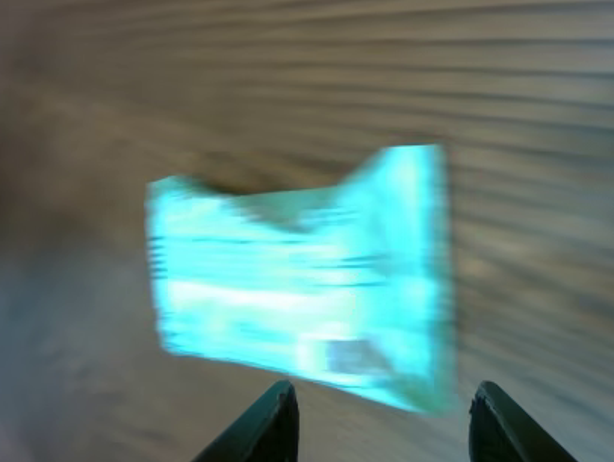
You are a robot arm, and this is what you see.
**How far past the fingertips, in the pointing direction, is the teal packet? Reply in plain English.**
Close to 8.3cm.

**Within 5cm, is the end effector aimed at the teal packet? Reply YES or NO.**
YES

